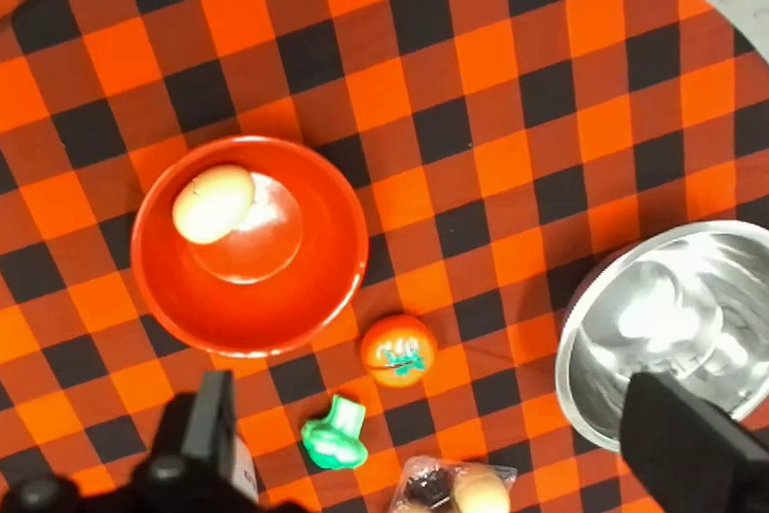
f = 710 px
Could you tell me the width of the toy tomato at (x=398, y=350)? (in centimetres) approx. 5.9 centimetres
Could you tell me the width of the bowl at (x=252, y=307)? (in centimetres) approx. 16.6 centimetres
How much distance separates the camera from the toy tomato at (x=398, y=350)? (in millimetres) approx. 558 millimetres
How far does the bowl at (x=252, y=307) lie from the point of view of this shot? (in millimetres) approx. 555 millimetres
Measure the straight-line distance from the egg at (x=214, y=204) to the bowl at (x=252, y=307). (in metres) approx. 0.097 metres
